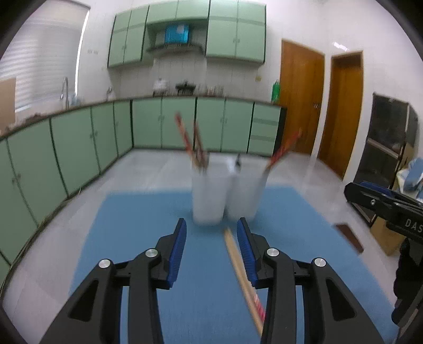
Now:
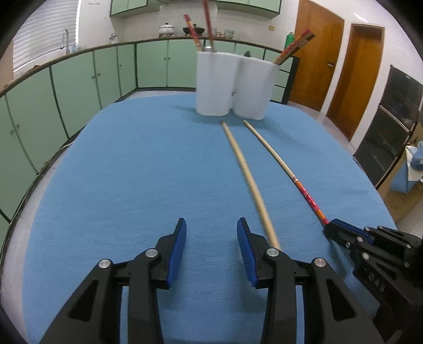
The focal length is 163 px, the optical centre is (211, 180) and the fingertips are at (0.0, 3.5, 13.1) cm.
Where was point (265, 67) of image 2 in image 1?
[256, 173]
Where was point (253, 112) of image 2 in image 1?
[245, 215]
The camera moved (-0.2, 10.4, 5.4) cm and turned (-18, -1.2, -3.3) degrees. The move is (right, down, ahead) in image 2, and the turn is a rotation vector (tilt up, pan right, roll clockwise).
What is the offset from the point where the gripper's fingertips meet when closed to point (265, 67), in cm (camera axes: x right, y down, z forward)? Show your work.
Same point in image 1: (256, 173)
Lens distortion: too large to triangulate
Estimated depth ≈ 21.5 cm
Right of the camera ≈ 9.2 cm
Down from the camera ≈ -19.1 cm
Offset = (right, down, depth) - fingertips = (9.2, -19.1, 21.5) - (0.0, 3.5, 13.1) = (9.2, -22.6, 8.4) cm
Between the fingers? no
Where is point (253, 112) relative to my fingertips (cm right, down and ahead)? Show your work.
Same point in image 1: (245, 215)
Lens distortion: too large to triangulate
Estimated depth ≈ 29.0 cm
Right of the camera ≈ 8.3 cm
Down from the camera ≈ -13.2 cm
Offset = (right, down, depth) - fingertips = (8.3, -13.2, 29.0) - (0.0, 3.5, 13.1) = (8.3, -16.7, 15.9) cm
Between the fingers? no
